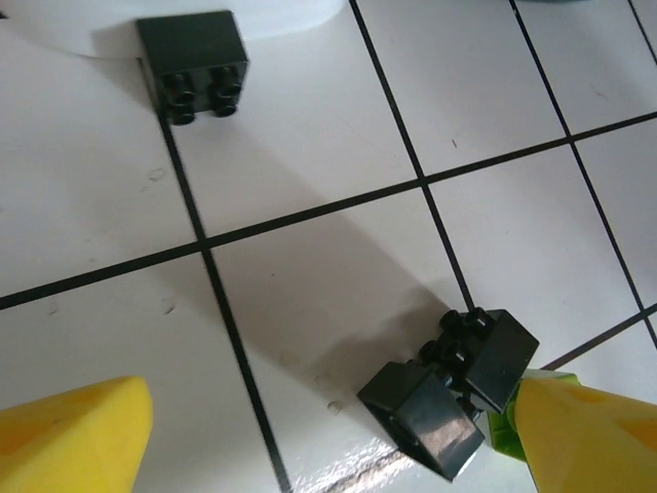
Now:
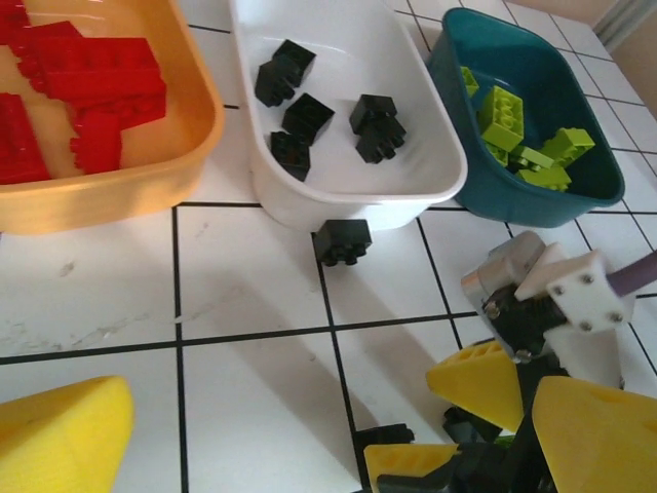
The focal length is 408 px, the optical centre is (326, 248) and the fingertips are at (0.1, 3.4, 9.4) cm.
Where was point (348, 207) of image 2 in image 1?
out of view
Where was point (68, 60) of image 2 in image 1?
out of view
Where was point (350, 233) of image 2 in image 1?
[193, 47]
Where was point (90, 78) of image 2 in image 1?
out of view
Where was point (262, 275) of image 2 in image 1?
[41, 172]
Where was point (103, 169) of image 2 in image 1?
out of view
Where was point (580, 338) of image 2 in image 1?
out of view
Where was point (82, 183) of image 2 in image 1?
out of view
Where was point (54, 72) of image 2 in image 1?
out of view
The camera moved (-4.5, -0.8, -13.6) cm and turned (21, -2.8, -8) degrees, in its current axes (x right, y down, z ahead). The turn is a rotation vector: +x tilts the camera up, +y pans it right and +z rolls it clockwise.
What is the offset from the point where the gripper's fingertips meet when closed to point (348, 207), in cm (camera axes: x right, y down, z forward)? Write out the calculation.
In image 1: out of view, so can't triangulate
Depth ≈ 26.9 cm
Right of the camera = (x - centre x) · depth / focal length = (348 - 326) · 26.9 / 408 = 1.5 cm
Down from the camera = (y - centre y) · depth / focal length = (207 - 248) · 26.9 / 408 = -2.7 cm
From the fingertips = (right, down, depth) - fingertips = (1.5, -2.7, 26.9) - (0.1, 3.4, 9.4) = (1.4, -6.1, 17.5) cm
If I closed now, would that point be between the fingertips? no
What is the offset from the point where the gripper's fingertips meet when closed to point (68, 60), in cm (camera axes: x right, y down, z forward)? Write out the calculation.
In image 1: out of view, so can't triangulate
Depth ≈ 24.0 cm
Right of the camera ≈ -15.4 cm
Down from the camera ≈ -11.3 cm
From the fingertips = (right, down, depth) - fingertips = (-15.4, -11.3, 24.0) - (0.1, 3.4, 9.4) = (-15.5, -14.7, 14.6) cm
If I closed now, would that point be between the fingertips? no
